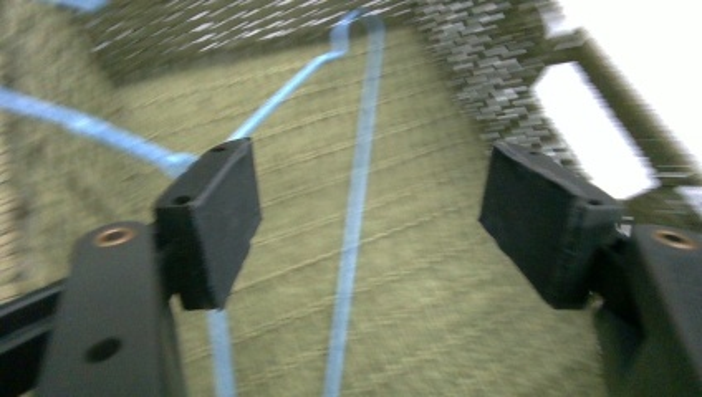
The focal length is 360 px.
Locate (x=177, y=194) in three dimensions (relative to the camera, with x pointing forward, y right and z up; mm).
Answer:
(77, -37, 1)

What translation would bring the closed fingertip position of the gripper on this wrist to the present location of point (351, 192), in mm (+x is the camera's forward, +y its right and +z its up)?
(135, -4, -1)

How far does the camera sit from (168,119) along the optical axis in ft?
0.822

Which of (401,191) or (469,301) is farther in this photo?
(401,191)

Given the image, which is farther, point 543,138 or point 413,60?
point 413,60

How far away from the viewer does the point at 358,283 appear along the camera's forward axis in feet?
0.724

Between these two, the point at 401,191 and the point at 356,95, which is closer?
the point at 401,191

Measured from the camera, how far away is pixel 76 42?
0.236 meters

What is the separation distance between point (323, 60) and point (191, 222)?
23.8 cm

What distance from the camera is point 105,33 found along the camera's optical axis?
256 mm

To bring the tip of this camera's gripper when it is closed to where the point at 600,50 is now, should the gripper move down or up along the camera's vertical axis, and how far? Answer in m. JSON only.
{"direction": "up", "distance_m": 0.072}

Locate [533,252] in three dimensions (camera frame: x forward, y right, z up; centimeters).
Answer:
(8.9, 4.5, -1.3)

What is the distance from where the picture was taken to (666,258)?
0.066 meters

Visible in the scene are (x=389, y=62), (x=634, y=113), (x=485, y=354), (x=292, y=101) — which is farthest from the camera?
(x=389, y=62)

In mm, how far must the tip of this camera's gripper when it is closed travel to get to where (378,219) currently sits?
133

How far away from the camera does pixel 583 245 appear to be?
7.8 centimetres

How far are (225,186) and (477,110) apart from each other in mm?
244

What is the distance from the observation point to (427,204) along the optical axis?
248 mm

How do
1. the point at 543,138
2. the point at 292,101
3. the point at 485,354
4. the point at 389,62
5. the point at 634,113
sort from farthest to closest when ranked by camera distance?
1. the point at 389,62
2. the point at 292,101
3. the point at 543,138
4. the point at 485,354
5. the point at 634,113

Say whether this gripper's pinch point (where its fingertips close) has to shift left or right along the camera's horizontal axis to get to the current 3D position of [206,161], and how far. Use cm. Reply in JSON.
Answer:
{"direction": "left", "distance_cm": 4.1}

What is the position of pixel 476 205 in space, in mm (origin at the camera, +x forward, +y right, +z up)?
(253, 88, -5)

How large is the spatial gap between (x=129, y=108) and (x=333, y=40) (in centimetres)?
16.1

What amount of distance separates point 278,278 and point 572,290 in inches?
6.59

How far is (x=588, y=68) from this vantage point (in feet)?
0.624

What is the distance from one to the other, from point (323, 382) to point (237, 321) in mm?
60

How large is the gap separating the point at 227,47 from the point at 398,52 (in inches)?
5.36

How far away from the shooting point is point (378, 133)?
264mm
